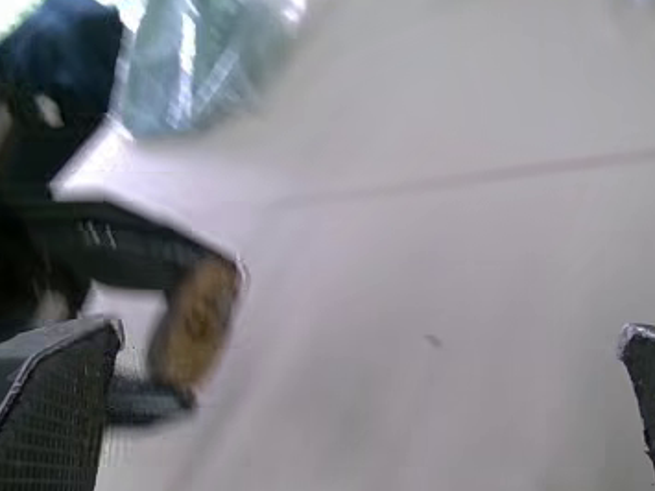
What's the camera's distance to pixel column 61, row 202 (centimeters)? 17.6 centimeters
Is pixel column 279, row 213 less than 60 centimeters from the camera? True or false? true
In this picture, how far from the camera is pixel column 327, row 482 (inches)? 9.6 inches
